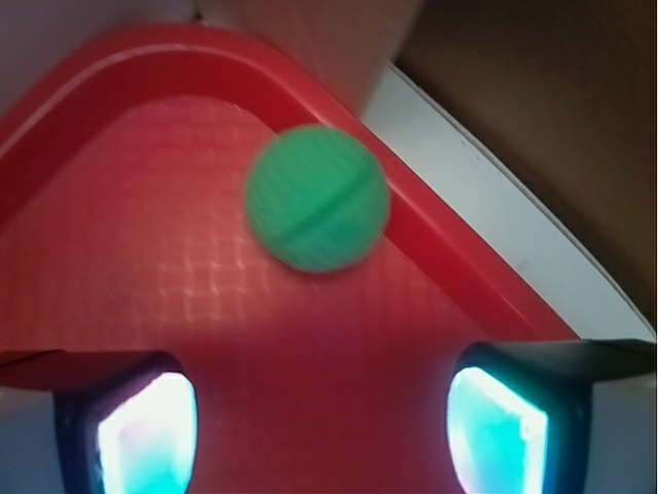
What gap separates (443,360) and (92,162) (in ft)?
0.443

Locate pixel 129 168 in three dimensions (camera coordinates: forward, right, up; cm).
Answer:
(10.8, -6.0, 2.7)

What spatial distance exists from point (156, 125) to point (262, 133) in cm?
3.5

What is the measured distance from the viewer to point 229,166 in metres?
0.113

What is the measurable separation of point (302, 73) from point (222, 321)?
0.081 m

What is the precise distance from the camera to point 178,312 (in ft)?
0.346

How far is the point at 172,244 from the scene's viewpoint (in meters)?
0.108

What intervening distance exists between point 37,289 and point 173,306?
4.3cm

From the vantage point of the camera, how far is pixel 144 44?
0.322 feet

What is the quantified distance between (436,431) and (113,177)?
0.447ft

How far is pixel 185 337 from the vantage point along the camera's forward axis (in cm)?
10.5

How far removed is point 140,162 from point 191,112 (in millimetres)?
24

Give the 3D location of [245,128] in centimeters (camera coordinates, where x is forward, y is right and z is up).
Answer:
(11.4, -2.3, 4.2)

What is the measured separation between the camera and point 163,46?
0.325 feet

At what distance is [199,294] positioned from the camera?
10.7 cm

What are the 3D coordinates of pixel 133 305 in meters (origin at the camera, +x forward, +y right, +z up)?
(0.104, -0.056, -0.017)

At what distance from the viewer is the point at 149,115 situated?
11.1 cm

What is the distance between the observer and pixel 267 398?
10.6 cm
